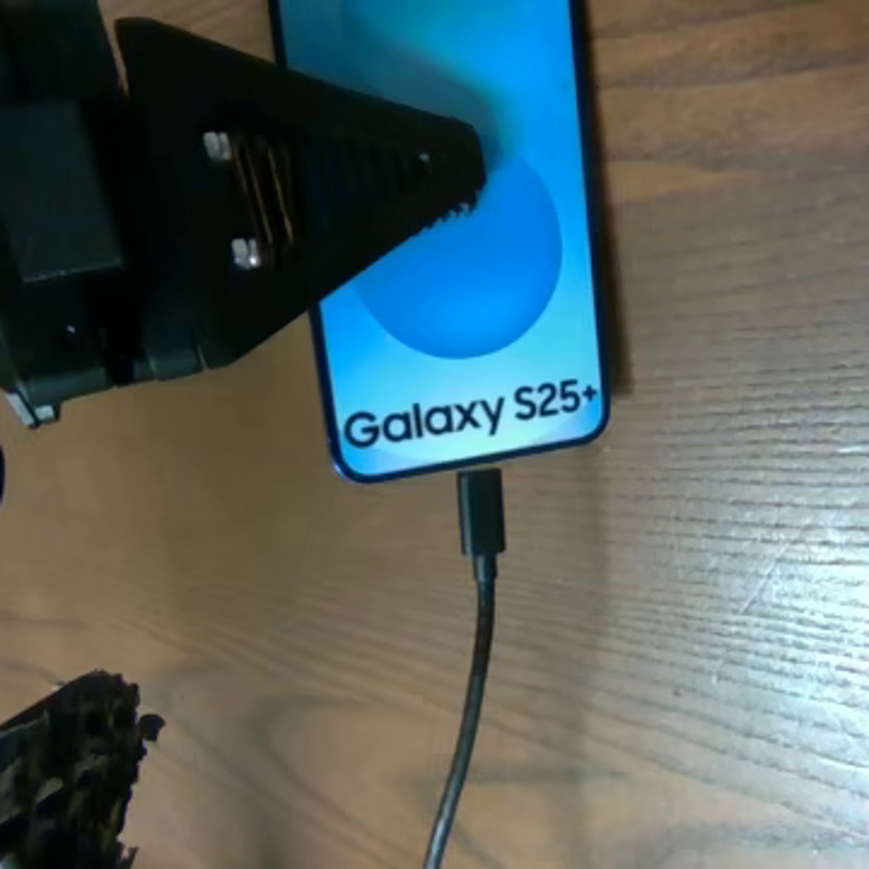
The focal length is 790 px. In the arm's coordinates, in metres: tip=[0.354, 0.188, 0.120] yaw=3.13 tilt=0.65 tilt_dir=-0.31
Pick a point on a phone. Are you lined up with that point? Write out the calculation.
Phone: at (459, 334)
Spot straight below the gripper: (800, 468)
Gap right in the image ≈ -0.071 m
Gap up in the image ≈ 0.032 m
Image right, in the arm's axes = (cos(yaw), sin(yaw)) = (cos(3.13), sin(3.13)) = (-1.000, 0.012)
Image up, in the arm's axes = (-sin(yaw), cos(yaw)) = (-0.012, -1.000)
Move = gap right × image right + gap up × image up = -0.071 × (-1.000, 0.012) + 0.032 × (-0.012, -1.000) = (0.071, -0.033) m
Goal = tip + move = (0.354, 0.188) + (0.071, -0.033) = (0.425, 0.155) m
Length of the move = √(0.071² + (-0.033)²) = 0.078 m
Lined up (within 0.02 m)? 0.078 ≥ 0.02, so no
